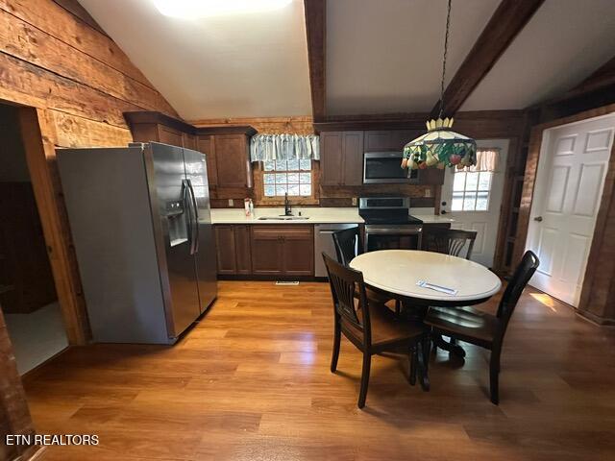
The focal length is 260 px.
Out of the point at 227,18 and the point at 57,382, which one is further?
the point at 227,18

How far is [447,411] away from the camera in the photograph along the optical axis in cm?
161

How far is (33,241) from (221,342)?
2456 millimetres

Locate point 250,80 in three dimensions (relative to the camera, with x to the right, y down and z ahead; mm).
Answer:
(-699, -1838, 3129)

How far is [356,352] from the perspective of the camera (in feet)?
7.04

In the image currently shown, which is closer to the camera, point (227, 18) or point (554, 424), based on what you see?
point (554, 424)

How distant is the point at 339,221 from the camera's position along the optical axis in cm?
333

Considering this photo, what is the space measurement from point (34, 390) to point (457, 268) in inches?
125

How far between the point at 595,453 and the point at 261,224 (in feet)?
10.7

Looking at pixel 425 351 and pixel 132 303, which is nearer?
pixel 425 351

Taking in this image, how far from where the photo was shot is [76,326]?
2.25 meters

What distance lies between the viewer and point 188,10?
7.54 ft

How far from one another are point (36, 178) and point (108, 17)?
165cm

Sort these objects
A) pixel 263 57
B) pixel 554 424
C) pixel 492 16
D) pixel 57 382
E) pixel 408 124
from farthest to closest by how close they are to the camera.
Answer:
pixel 408 124, pixel 263 57, pixel 492 16, pixel 57 382, pixel 554 424

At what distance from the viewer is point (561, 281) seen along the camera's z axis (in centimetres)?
295

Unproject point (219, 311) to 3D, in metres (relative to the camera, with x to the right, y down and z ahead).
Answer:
(-0.97, 0.90, 2.83)

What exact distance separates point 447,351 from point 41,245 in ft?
14.1

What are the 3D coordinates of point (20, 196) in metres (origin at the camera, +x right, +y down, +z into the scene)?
(-3.06, -0.36, 2.73)

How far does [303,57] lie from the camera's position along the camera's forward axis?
2809mm

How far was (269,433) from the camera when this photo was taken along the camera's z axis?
58.6 inches

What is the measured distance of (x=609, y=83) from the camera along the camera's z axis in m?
2.58

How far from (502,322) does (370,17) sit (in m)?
2.66

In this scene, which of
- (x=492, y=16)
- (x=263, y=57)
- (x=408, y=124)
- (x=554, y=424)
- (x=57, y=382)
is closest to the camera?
(x=554, y=424)
